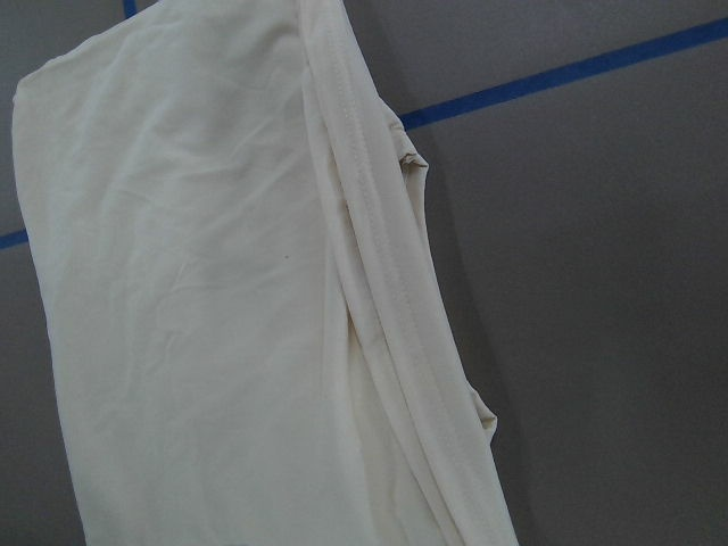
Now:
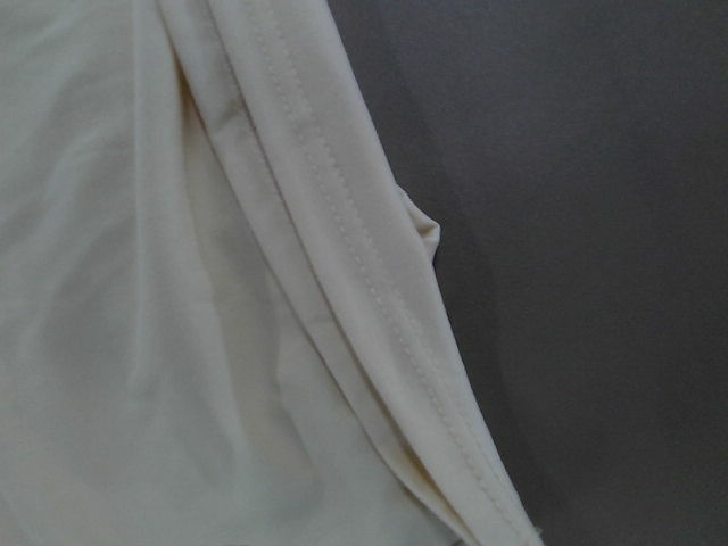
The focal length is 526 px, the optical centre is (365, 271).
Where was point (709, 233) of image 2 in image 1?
[671, 445]
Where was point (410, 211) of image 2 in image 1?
[479, 407]
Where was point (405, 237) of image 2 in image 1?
[476, 433]
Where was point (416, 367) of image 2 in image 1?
[476, 508]
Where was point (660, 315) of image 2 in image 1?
[635, 492]
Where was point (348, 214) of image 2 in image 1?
[441, 411]
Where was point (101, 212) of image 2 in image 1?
[297, 384]
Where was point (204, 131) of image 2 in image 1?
[359, 348]
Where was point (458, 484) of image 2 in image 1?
out of view
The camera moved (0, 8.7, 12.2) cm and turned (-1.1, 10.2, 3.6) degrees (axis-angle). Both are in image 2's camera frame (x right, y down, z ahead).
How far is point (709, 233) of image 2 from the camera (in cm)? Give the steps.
Match in image 1: (671, 445)
Lens distortion: small
Corrected for the turn = (671, 445) rotated by (1.1, -10.2, -3.6) degrees = (564, 405)
Shift in y = 405 - 233 = 172 px
Pixels from centre = 405 - 271 = 134 px
Depth = (focal length * move down - pixels from centre * move ahead) / shift = (526 * 8.7 - 134 * 12.2) / 172 = (4576.2 - 1634.8) / 172 = 2941.4 / 172 = 17.1 cm
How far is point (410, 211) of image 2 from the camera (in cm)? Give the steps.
Match in image 1: (479, 407)
Lens distortion: small
Corrected for the turn = (479, 407) rotated by (1.1, -10.2, -3.6) degrees = (391, 389)
Shift in y = 389 - 211 = 178 px
Pixels from centre = 389 - 271 = 118 px
Depth = (focal length * move down - pixels from centre * move ahead) / shift = (526 * 8.7 - 118 * 12.2) / 178 = (4576.2 - 1439.6) / 178 = 3136.6 / 178 = 17.6 cm
